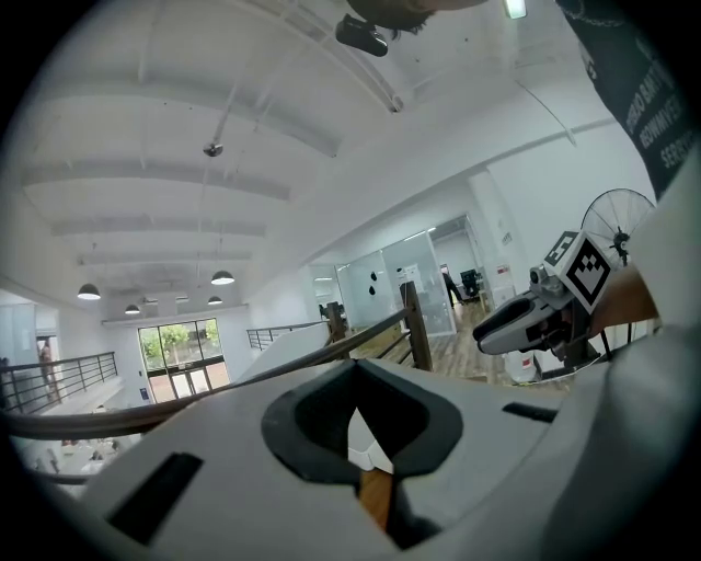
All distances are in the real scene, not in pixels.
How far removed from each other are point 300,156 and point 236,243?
3406 millimetres

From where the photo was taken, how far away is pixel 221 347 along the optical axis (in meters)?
5.248

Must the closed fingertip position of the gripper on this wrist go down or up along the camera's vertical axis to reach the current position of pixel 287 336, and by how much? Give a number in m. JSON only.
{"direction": "down", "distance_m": 0.778}

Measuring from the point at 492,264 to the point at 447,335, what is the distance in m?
1.912

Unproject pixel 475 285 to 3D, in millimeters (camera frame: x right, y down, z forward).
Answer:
(4786, 261, 5523)

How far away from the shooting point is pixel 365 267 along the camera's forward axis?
470.7 cm

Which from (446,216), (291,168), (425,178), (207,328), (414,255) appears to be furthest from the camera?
(207,328)

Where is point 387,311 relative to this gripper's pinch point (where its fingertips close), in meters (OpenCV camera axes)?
(0.934, 0.833, 4.213)

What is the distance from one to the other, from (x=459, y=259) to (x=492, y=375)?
5311mm

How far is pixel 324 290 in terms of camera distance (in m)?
4.778

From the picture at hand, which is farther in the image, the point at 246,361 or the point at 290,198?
the point at 246,361

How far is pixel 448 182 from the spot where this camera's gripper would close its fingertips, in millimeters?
2080

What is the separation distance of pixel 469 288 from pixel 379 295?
4.024 metres

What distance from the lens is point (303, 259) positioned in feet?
10.314

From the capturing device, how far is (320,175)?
2770mm

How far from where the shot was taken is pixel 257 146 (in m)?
1.991

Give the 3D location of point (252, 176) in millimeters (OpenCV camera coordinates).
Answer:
(-1899, -1946, 2585)

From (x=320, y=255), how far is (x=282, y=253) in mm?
1247

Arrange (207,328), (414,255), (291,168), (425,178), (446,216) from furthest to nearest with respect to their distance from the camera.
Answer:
(207,328)
(414,255)
(446,216)
(291,168)
(425,178)

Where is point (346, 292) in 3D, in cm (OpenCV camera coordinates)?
(-15.7, 39.3, 484.1)

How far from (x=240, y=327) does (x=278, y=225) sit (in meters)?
4.733

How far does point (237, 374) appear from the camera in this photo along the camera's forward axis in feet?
17.832

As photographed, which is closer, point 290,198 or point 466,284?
point 290,198

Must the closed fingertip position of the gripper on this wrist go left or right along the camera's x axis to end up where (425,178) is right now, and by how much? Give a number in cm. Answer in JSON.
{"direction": "right", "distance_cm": 81.6}

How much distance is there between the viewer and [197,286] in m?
4.858

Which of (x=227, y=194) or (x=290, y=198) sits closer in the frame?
(x=227, y=194)

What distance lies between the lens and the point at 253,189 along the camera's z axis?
2812 mm
